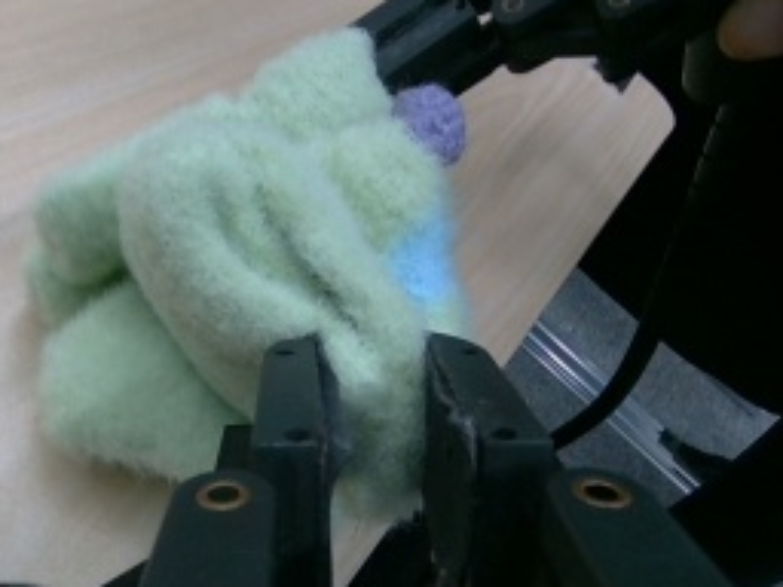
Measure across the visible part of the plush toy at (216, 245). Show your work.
Actual span: about 7.2 cm
Endpoints: (38, 213), (460, 290)
Apparent span = sqrt((460 - 38)^2 + (290 - 213)^2) = 429 px
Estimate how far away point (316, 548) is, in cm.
7.3
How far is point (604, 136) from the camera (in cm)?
31.6
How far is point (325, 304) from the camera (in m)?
0.10
